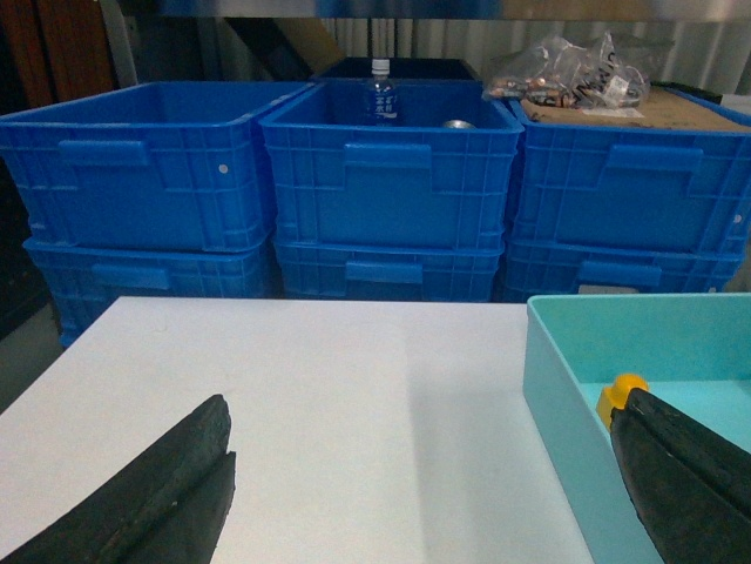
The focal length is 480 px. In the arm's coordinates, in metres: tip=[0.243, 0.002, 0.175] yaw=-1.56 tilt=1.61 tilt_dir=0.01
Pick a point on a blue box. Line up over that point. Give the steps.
Blue box: pixel (553, 363)
Spot straight below the gripper: below the image
Offset right in the image ≈ 0.123 m
Offset up in the image ≈ 0.225 m
Image right, in the arm's axes = (cos(yaw), sin(yaw)) = (cos(-1.56), sin(-1.56)) = (0.011, -1.000)
Image up, in the arm's axes = (-sin(yaw), cos(yaw)) = (1.000, 0.011)
Move = offset right * image right + offset up * image up = 0.123 * (0.011, -1.000) + 0.225 * (1.000, 0.011) = (0.226, -0.121) m
Target = tip + move = (0.243, 0.002) + (0.226, -0.121) = (0.469, -0.119) m
Length of the move = sqrt(0.226^2 + (-0.121)^2) = 0.256 m
Lined up before the move (within 0.02 m)? 0.256 >= 0.02, so no
